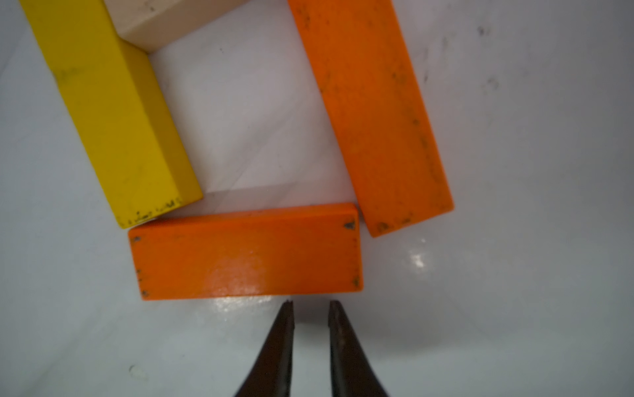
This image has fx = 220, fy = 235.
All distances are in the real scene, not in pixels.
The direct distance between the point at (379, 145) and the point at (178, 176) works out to 7.5 cm.
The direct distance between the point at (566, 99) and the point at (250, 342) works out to 15.5 cm.
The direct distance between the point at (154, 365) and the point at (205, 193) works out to 8.9 cm.
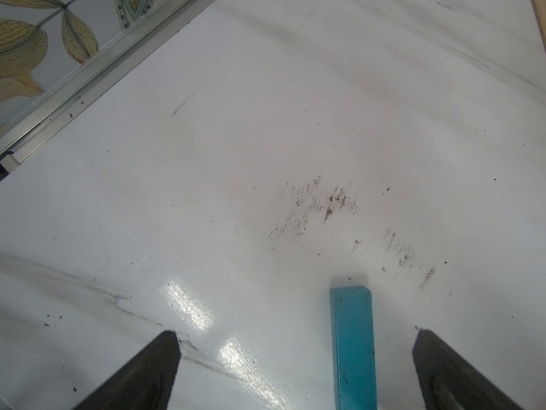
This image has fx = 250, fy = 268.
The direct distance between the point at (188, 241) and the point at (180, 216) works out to 1.9 cm.
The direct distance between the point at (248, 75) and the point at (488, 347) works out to 29.1 cm.
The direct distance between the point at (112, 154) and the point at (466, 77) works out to 29.3 cm.
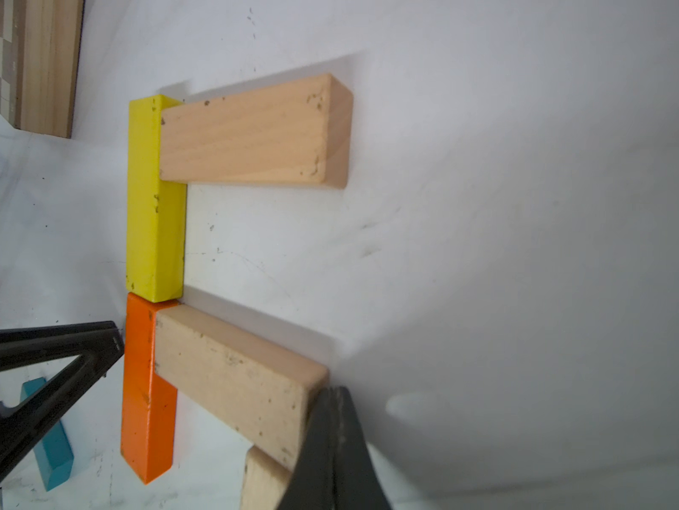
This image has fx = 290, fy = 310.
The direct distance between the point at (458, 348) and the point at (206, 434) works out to 12.7 cm.
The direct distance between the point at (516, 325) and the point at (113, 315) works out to 22.3 cm.
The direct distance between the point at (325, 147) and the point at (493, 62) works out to 4.6 cm.
